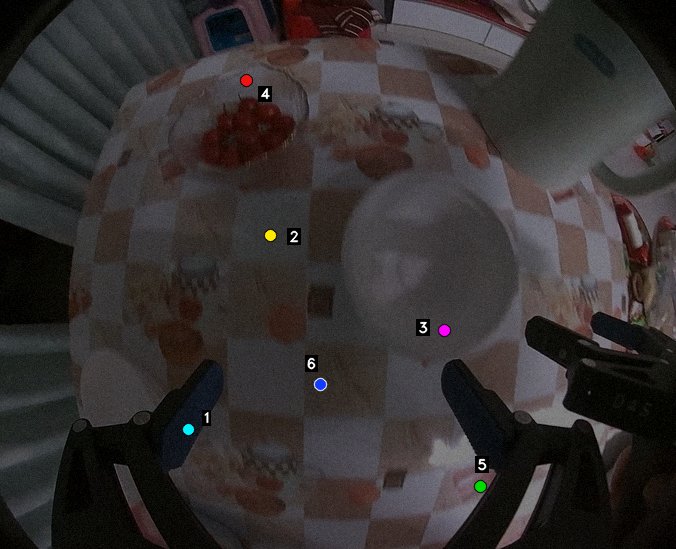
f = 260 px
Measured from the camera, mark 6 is eight inches away.
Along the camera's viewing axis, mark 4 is seven inches out.
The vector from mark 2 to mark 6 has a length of five inches.
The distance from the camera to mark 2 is nine inches.
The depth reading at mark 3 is seven inches.
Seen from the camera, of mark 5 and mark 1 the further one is mark 5.
